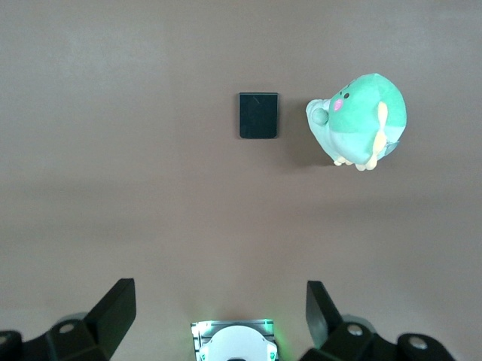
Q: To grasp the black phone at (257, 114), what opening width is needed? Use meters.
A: 0.074 meters.
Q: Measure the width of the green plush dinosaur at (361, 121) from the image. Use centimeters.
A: 11.5 centimeters.
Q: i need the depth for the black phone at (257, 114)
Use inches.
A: 21.7 inches.
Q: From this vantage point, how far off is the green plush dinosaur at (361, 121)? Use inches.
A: 15.3 inches.
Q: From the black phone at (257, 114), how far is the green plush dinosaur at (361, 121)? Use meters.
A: 0.214 meters.
